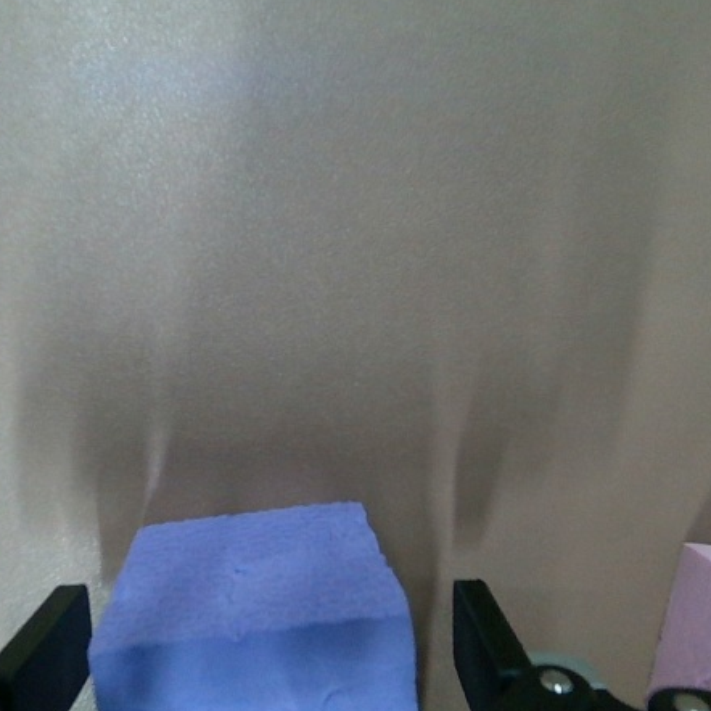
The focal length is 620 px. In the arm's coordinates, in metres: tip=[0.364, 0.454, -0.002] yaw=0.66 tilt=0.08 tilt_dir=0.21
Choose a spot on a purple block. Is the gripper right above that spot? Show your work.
Purple block: at (254, 629)
Going straight down, the gripper lands at: (273, 585)
Gap right in the picture ≈ -0.004 m
Gap up in the picture ≈ 0.024 m (measured in the arm's xy plane; from this camera angle, the point appears below the landing spot)
Picture right, in the arm's axes = (cos(yaw), sin(yaw)) = (cos(0.66), sin(0.66)) = (0.790, 0.613)
Picture up, in the arm's axes = (-sin(yaw), cos(yaw)) = (-0.613, 0.790)
Move = gap right × picture right + gap up × picture up = -0.004 × (0.790, 0.613) + 0.024 × (-0.613, 0.790) = (-0.018, 0.017) m
Goal = tip + move = (0.364, 0.454) + (-0.018, 0.017) = (0.346, 0.471) m
Length of the move = √((-0.018)² + 0.017²) = 0.025 m
Lined up (within 0.02 m)? 0.025 ≥ 0.02, so no
